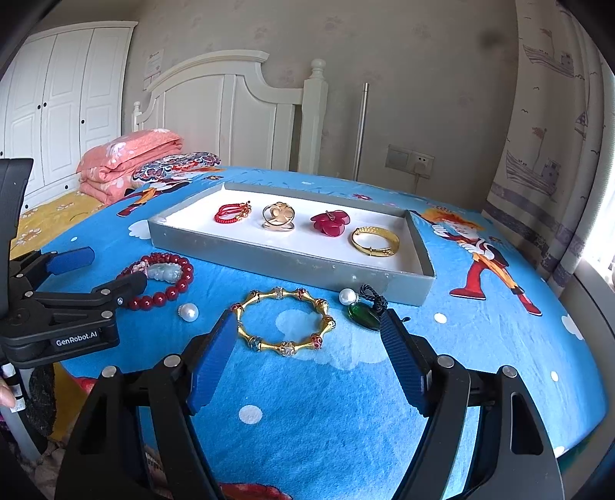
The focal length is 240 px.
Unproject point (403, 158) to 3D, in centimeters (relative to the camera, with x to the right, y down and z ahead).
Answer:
(34.5, -35.0, 76.7)

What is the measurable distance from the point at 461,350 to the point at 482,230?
14.71 inches

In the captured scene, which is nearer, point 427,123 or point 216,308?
point 216,308

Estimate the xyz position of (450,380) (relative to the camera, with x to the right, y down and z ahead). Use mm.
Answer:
(46, 41, 59)

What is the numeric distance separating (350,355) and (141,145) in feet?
4.178

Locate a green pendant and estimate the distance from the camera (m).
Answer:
(363, 314), 0.169 m

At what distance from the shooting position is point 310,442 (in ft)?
0.303

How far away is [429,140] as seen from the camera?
69.7cm

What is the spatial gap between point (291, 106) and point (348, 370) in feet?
3.083

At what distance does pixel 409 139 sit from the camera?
2.393 ft

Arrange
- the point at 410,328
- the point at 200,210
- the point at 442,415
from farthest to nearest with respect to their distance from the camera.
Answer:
the point at 200,210 → the point at 410,328 → the point at 442,415

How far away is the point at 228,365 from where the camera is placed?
0.421ft

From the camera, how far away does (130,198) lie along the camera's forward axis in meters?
0.370

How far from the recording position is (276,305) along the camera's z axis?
180 millimetres

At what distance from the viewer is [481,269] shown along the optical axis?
256 mm

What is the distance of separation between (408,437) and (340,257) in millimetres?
184

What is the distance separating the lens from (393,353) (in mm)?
94

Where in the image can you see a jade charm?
(162, 279)

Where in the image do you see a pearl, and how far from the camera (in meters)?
(188,312), 0.149 meters

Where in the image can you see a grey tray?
[292, 265]

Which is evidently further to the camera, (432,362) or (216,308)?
(216,308)

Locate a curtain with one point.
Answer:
(557,154)

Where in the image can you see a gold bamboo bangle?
[285,327]
